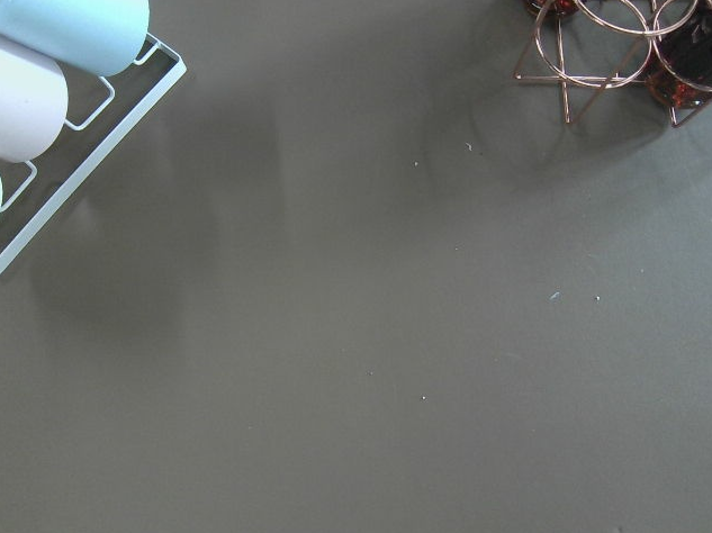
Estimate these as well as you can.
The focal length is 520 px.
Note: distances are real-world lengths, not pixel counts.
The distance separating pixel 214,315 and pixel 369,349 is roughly 11.9 centimetres.
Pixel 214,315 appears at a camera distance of 39.4 centimetres.
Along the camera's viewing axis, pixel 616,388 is 38.4 centimetres out.
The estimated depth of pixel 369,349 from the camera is 38.9 centimetres.
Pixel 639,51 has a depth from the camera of 44.6 centimetres.
